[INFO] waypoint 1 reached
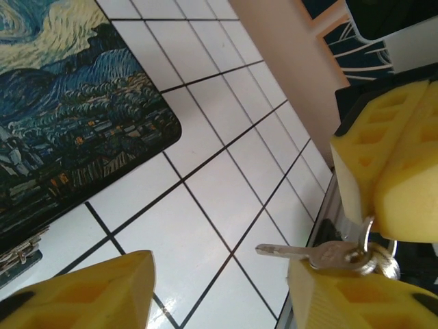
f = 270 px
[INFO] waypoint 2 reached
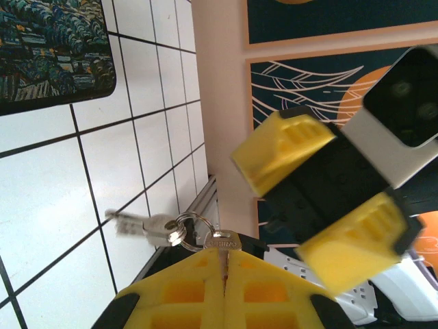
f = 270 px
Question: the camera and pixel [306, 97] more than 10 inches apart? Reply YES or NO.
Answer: YES

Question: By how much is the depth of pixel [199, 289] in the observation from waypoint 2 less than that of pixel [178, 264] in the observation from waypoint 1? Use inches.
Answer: 7.3 inches

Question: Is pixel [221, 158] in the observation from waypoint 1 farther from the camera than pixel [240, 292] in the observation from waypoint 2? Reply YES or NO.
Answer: YES

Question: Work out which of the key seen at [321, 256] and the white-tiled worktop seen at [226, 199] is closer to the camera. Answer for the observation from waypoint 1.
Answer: The key

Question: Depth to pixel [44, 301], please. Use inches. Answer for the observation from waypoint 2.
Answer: 8.7 inches

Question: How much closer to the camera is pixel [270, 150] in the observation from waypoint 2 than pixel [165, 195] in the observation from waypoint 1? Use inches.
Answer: 6.0 inches

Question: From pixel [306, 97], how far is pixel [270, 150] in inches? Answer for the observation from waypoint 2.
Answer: 22.2 inches

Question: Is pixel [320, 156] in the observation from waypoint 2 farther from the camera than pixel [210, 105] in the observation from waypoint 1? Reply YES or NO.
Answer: NO

